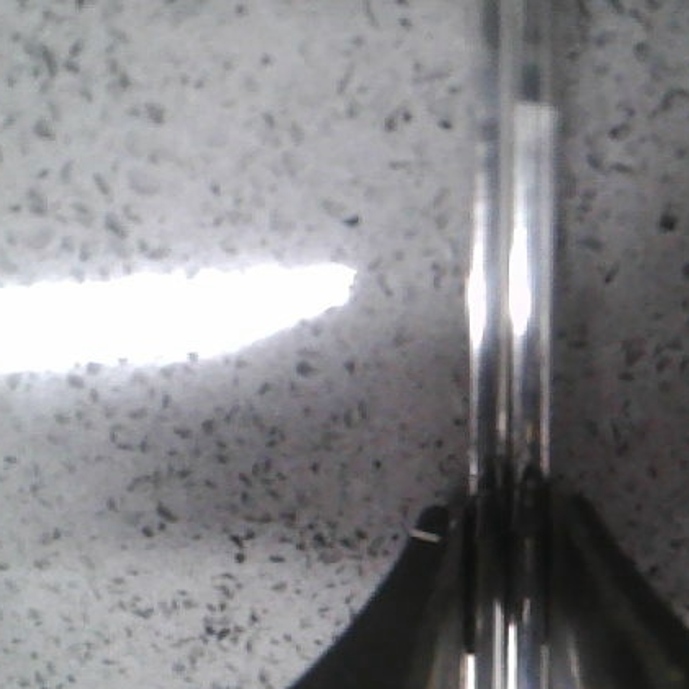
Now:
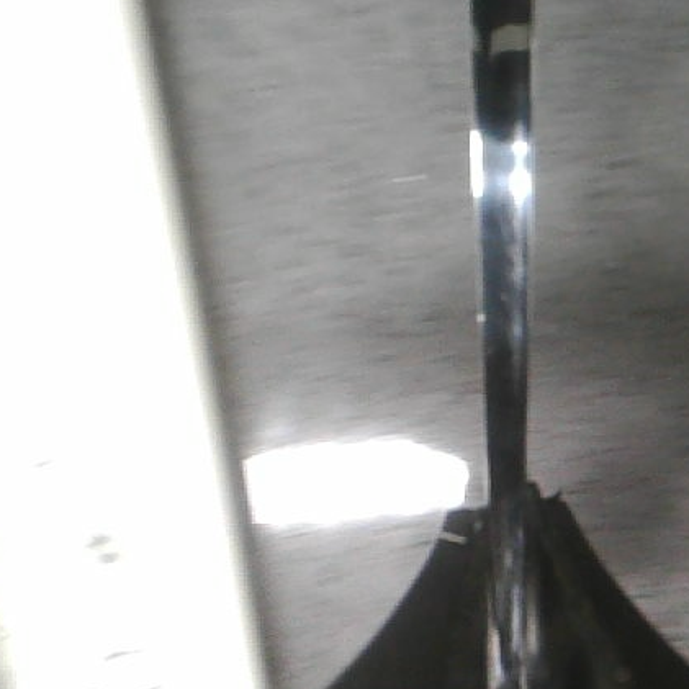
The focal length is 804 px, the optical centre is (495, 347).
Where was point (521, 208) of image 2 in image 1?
moved
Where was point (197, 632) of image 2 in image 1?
out of view
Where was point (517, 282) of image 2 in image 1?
moved
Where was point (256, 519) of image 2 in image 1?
out of view
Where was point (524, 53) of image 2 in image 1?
moved
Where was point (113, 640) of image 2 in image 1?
out of view
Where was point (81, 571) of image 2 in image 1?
out of view
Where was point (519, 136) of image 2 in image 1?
moved
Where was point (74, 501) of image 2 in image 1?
out of view
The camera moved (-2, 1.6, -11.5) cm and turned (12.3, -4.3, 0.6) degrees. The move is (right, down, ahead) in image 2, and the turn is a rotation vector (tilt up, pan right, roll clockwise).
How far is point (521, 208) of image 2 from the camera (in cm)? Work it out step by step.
In image 1: it moved, so can't triangulate
Depth by eye ≈ 8.7 cm
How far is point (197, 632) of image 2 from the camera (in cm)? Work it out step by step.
In image 1: out of view, so can't triangulate
Depth by eye ≈ 23.3 cm
